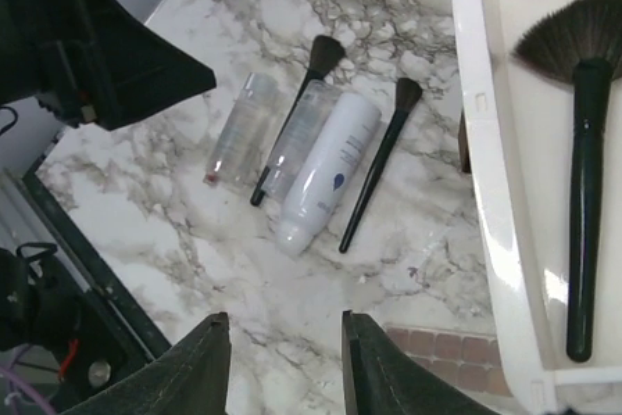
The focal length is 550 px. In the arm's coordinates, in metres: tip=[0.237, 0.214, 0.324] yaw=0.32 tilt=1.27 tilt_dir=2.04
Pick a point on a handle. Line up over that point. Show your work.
Handle: at (593, 75)
Where the gripper would land: (481, 409)
Gap right in the picture ≈ 0.101 m
Gap up in the picture ≈ 0.140 m
Picture right, in the arm's axes = (cos(yaw), sin(yaw)) = (cos(0.32), sin(0.32)) = (0.949, 0.315)
Picture up, in the arm's axes = (-sin(yaw), cos(yaw)) = (-0.315, 0.949)
Move = gap right × picture right + gap up × picture up = 0.101 × (0.949, 0.315) + 0.140 × (-0.315, 0.949) = (0.052, 0.165) m
Target = tip + move = (0.237, 0.214) + (0.052, 0.165) = (0.289, 0.379) m
Distance to move = √(0.052² + 0.165²) = 0.173 m
Lined up before the move (within 0.02 m)? 0.173 ≥ 0.02, so no
